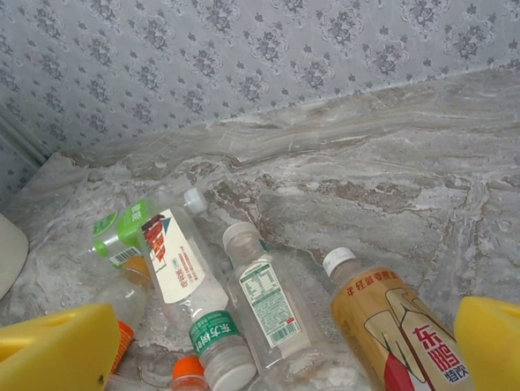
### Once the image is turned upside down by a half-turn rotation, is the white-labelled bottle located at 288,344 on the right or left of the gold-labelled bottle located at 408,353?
right

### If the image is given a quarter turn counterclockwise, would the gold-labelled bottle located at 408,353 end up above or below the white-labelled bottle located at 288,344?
above

